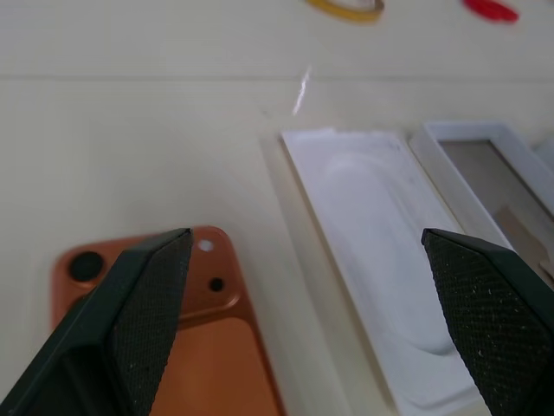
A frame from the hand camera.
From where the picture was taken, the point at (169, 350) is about 3.2 in away.
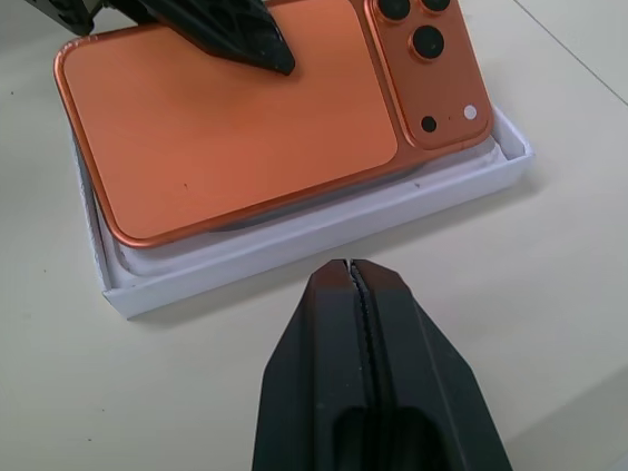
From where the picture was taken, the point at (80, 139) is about 5.9 in away.
